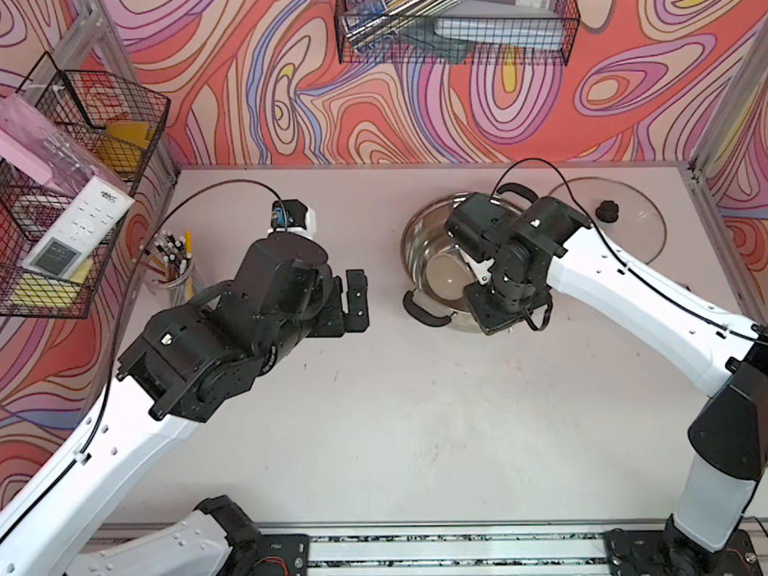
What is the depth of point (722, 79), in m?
1.112
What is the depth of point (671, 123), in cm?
119.3
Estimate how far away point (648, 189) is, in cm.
119.6
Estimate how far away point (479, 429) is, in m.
0.868
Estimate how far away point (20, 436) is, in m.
0.799
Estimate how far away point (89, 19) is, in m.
0.936
